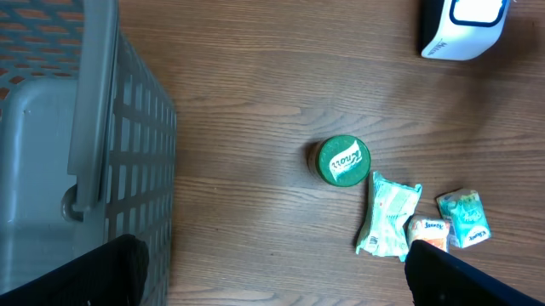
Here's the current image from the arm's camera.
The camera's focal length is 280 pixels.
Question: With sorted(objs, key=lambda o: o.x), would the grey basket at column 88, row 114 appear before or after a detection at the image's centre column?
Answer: Before.

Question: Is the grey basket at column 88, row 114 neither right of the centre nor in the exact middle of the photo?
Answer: Yes.

